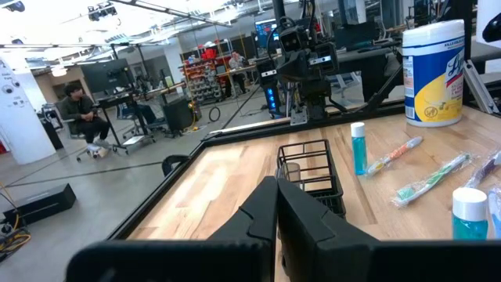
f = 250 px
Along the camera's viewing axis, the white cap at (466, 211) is 20.5 cm out.
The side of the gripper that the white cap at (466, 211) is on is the right.
